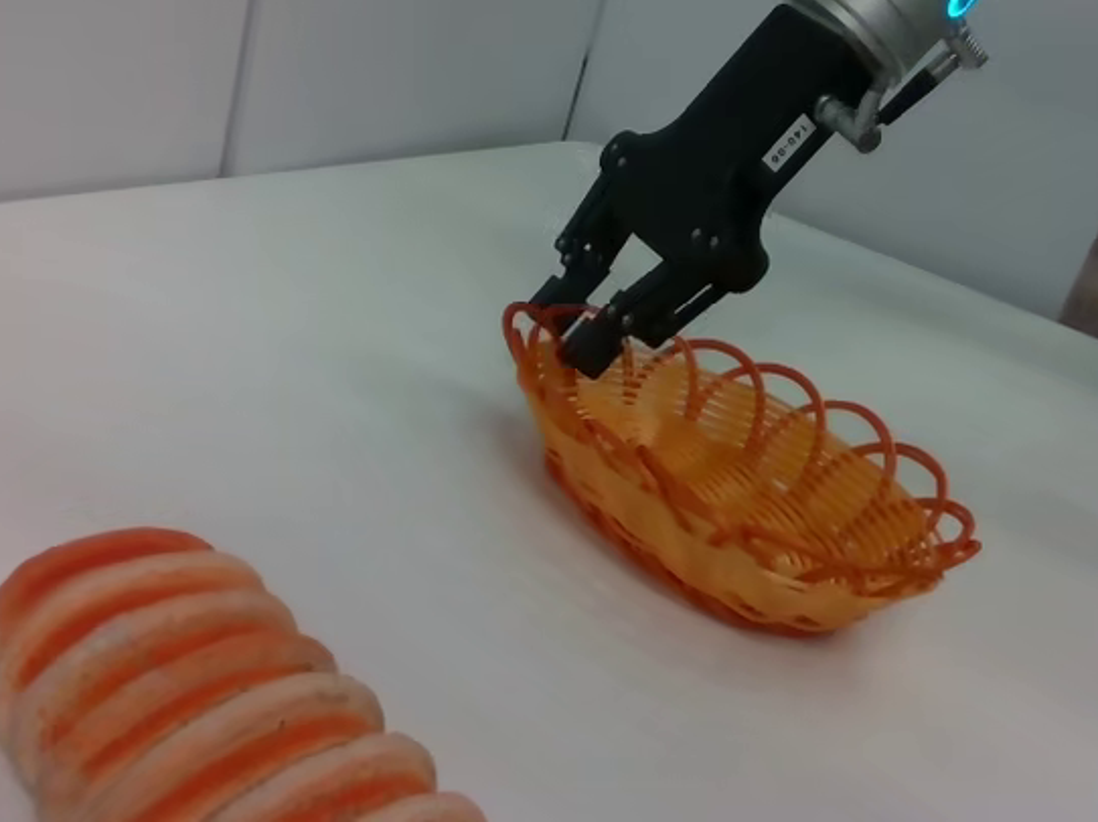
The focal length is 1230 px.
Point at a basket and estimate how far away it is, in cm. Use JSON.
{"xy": [849, 539], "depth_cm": 39.6}
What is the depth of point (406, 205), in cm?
65.8
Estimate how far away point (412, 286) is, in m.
0.548
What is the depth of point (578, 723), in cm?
30.3
